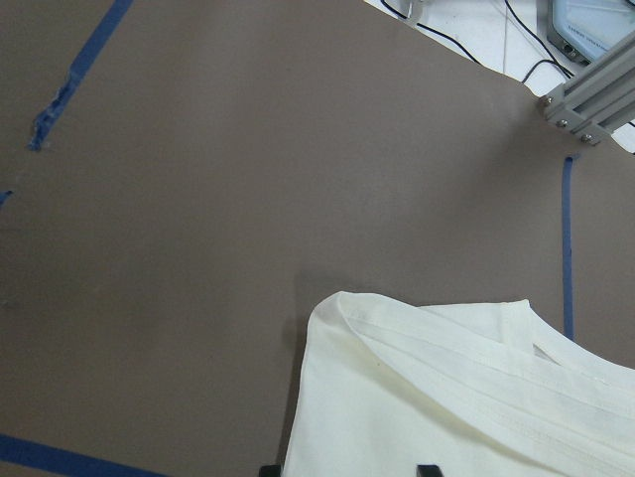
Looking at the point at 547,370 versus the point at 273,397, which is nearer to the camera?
the point at 273,397

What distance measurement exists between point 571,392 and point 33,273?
1.205 feet

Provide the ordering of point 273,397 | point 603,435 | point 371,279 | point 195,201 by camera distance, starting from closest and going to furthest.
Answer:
point 273,397 → point 195,201 → point 371,279 → point 603,435

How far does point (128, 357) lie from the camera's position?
23.9cm

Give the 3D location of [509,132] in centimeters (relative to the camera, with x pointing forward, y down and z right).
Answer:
(42.8, -10.1, 17.8)

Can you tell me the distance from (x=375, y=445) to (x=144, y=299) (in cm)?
15.7

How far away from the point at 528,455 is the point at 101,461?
264 millimetres

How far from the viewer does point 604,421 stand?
34.8 centimetres

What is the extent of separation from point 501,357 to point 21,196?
1.054 ft

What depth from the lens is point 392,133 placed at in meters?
0.370

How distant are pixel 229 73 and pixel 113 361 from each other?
20.8cm

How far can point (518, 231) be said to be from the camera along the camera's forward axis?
0.387m

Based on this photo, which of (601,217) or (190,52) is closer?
(190,52)

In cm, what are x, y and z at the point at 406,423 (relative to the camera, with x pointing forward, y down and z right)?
(28.3, 11.2, 5.4)

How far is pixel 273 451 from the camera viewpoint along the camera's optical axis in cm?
25.0

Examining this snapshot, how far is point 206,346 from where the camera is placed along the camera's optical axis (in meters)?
0.256

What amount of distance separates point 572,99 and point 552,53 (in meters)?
0.350

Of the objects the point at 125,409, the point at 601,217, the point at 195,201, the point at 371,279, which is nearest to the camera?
the point at 125,409

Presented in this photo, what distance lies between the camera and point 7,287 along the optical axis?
0.229 m

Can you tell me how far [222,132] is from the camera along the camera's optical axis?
0.310 metres

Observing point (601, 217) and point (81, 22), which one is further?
point (601, 217)

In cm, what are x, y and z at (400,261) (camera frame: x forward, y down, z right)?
(32.8, 1.5, 5.9)

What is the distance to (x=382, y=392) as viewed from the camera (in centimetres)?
28.5
